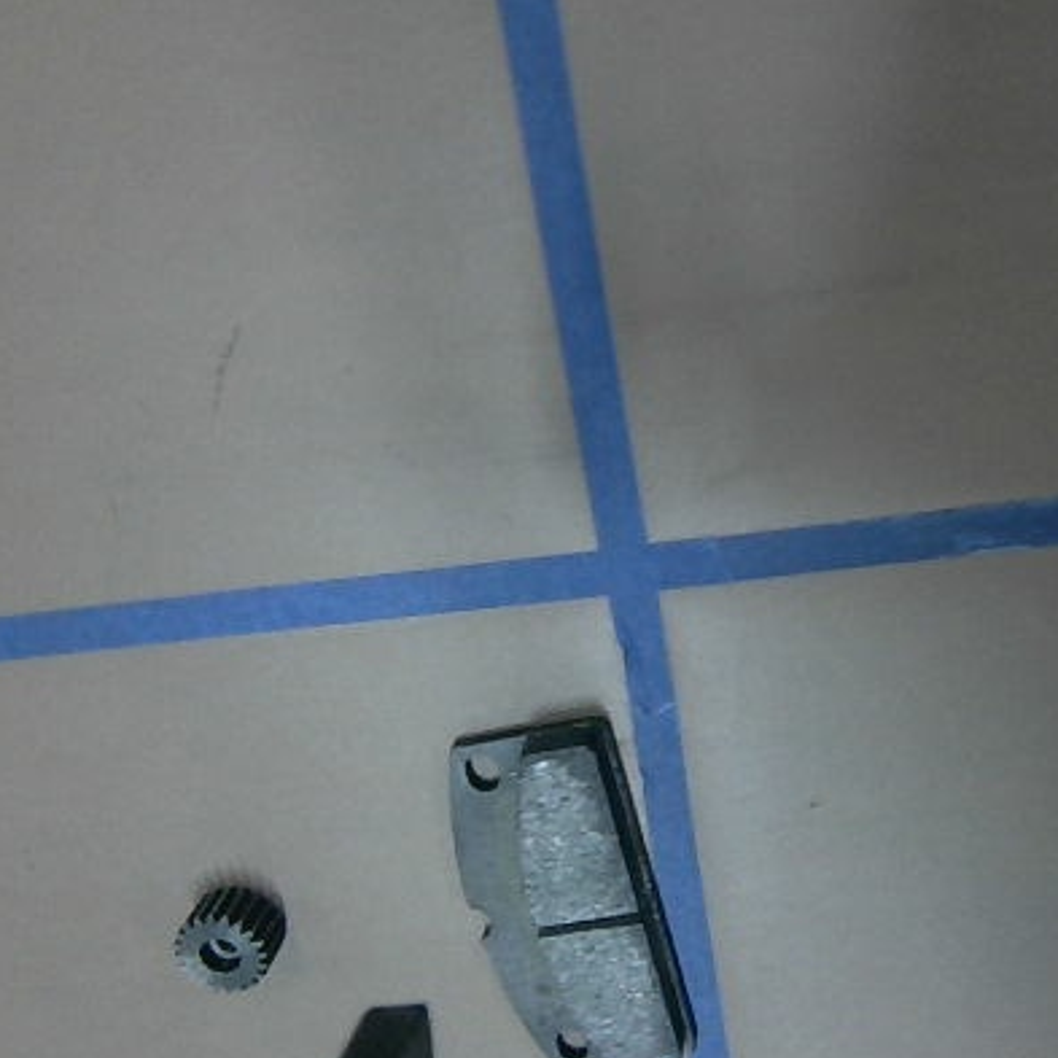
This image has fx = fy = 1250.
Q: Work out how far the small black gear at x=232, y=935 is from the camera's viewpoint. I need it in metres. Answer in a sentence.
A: Seen from the camera, the small black gear at x=232, y=935 lies at a depth of 0.279 metres.
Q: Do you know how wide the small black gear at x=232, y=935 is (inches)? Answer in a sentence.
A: For the small black gear at x=232, y=935, the width is 0.8 inches.
